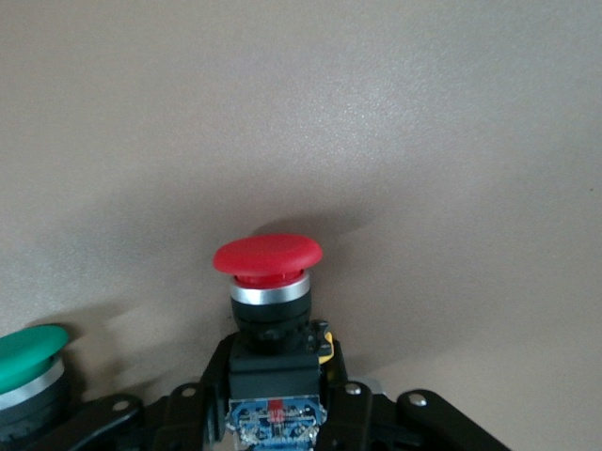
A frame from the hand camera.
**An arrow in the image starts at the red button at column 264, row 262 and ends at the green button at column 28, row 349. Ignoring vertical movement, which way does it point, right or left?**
Left

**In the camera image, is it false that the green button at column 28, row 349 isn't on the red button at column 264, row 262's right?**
No

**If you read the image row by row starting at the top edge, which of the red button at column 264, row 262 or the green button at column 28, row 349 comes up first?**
The red button

